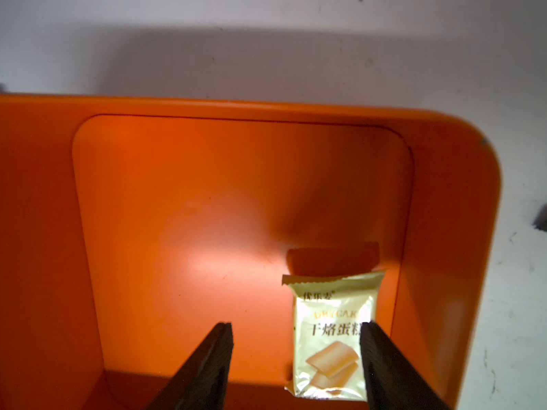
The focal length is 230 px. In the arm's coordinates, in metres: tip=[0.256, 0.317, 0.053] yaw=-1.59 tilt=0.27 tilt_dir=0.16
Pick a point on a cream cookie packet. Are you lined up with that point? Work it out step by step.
Cream cookie packet: at (335, 319)
Spot straight below the gripper: (297, 296)
Gap right in the picture ~ 0.020 m
Gap up in the picture ~ -0.012 m
Picture right, in the arm's axes = (cos(yaw), sin(yaw)) = (cos(-1.59), sin(-1.59)) = (-0.019, -1.000)
Picture up, in the arm's axes = (-sin(yaw), cos(yaw)) = (1.000, -0.019)
Move = gap right * picture right + gap up * picture up = 0.020 * (-0.019, -1.000) + (-0.012) * (1.000, -0.019) = (-0.012, -0.020) m
New position = tip + move = (0.256, 0.317) + (-0.012, -0.020) = (0.244, 0.297) m
Length of the move = sqrt((-0.012)**2 + (-0.020)**2) = 0.023 m
Lined up (within 0.02 m)? 0.023 >= 0.02, so no
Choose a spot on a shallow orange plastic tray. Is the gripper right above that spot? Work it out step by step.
Shallow orange plastic tray: at (213, 219)
Spot straight below the gripper: (297, 296)
Gap right in the picture ~ -0.048 m
Gap up in the picture ~ 0.034 m
Picture right, in the arm's axes = (cos(yaw), sin(yaw)) = (cos(-1.59), sin(-1.59)) = (-0.019, -1.000)
Picture up, in the arm's axes = (-sin(yaw), cos(yaw)) = (1.000, -0.019)
Move = gap right * picture right + gap up * picture up = -0.048 * (-0.019, -1.000) + 0.034 * (1.000, -0.019) = (0.035, 0.047) m
New position = tip + move = (0.256, 0.317) + (0.035, 0.047) = (0.291, 0.364) m
Length of the move = sqrt(0.035**2 + 0.047**2) = 0.059 m
Lined up (within 0.02 m)? 0.059 >= 0.02, so no
